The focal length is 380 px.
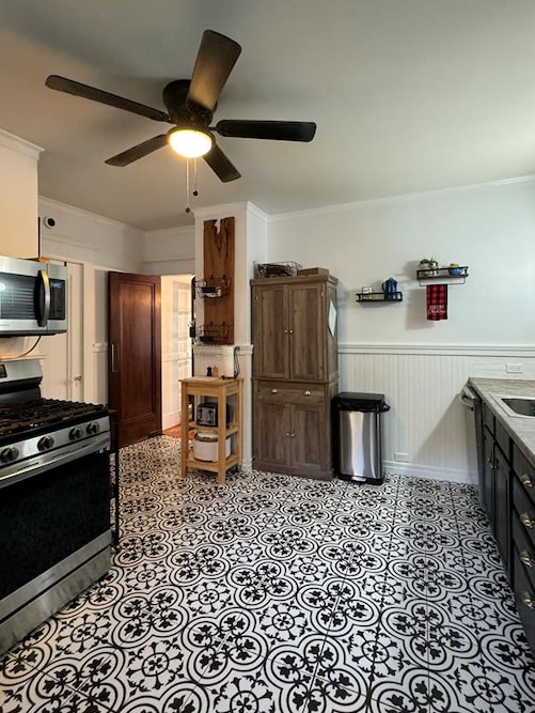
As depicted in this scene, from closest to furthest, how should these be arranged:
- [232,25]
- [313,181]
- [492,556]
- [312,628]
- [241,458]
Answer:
[232,25] < [312,628] < [492,556] < [313,181] < [241,458]

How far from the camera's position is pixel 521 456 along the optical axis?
1708 millimetres

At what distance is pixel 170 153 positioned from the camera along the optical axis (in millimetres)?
2589

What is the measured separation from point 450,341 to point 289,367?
5.00 feet

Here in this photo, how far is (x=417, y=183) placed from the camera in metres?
3.26

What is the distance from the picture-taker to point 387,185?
10.8 ft

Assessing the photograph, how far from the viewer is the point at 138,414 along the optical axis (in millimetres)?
4786

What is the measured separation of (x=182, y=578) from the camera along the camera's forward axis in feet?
7.48

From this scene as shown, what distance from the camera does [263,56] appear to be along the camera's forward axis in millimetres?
1643

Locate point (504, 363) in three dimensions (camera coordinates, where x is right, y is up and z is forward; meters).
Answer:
(2.11, -0.05, 3.41)

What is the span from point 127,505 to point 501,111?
149 inches

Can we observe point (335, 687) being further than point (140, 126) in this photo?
No

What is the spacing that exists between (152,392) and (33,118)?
3.46 m

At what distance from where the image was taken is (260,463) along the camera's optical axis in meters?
3.91

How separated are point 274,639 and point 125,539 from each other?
4.19ft

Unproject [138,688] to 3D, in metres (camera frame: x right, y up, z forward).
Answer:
(-0.52, -1.31, 1.63)

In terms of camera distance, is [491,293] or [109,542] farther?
[491,293]

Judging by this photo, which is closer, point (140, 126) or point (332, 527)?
point (140, 126)

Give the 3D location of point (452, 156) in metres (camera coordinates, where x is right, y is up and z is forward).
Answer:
(1.39, 1.52, 2.74)

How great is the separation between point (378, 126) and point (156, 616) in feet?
9.92

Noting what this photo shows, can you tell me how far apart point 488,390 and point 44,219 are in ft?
14.0

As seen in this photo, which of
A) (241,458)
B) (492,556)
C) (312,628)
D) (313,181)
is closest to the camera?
(312,628)

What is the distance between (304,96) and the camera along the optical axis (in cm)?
196
